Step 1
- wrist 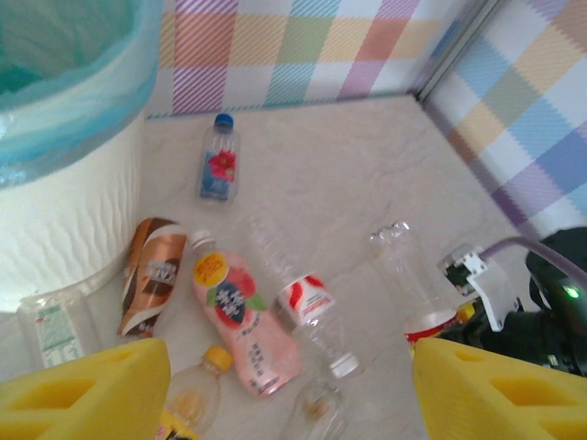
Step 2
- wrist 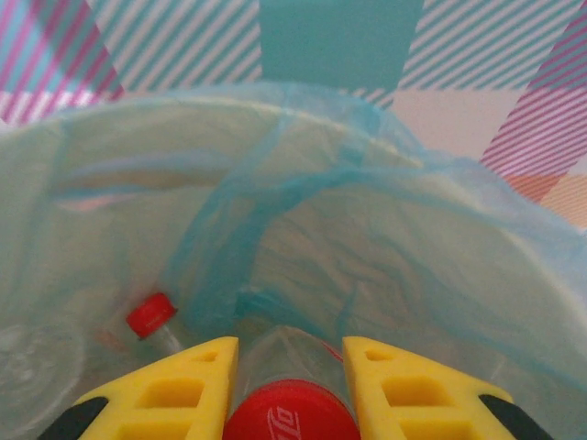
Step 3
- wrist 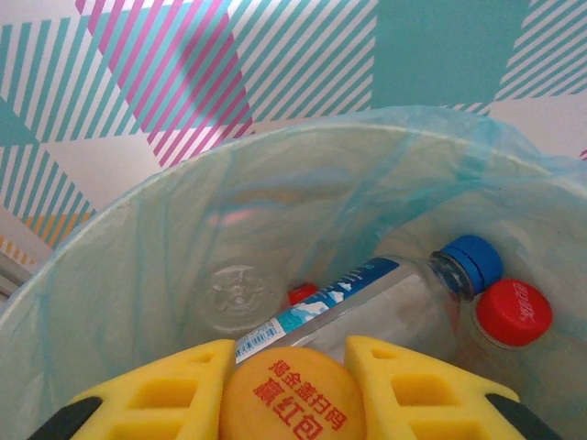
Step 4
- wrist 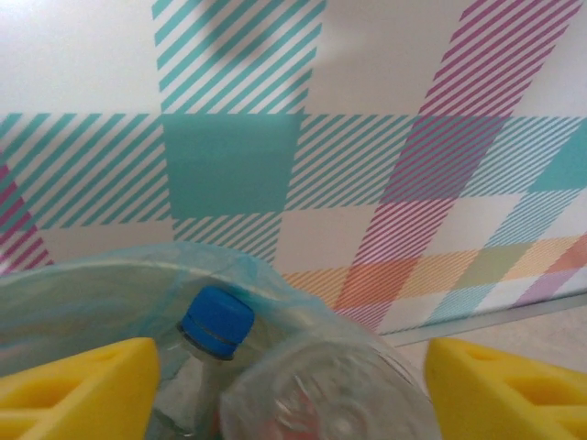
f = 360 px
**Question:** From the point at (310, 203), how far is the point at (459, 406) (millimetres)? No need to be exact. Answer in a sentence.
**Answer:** Measured point to point, the point at (310, 203) and the point at (459, 406) are 227 mm apart.

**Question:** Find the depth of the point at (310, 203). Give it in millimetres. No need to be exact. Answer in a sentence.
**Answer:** The depth at the point at (310, 203) is 296 mm.

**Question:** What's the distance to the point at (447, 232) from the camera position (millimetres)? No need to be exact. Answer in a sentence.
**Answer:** From where the picture was taken, the point at (447, 232) is about 384 mm away.

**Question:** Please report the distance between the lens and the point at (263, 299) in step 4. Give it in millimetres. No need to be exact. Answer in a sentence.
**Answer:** The camera is separated from the point at (263, 299) in step 4 by 178 mm.

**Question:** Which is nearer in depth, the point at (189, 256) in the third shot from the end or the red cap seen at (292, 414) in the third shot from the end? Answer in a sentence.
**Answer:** Of the point at (189, 256) in the third shot from the end and the red cap seen at (292, 414) in the third shot from the end, the lower depth value goes to the red cap seen at (292, 414) in the third shot from the end.

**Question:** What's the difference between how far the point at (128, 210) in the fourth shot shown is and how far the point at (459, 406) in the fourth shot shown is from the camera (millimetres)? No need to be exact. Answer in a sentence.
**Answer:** The depth gap between the point at (459, 406) in the fourth shot shown and the farther point at (128, 210) in the fourth shot shown is 175 mm.

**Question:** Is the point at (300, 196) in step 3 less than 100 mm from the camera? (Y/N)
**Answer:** N

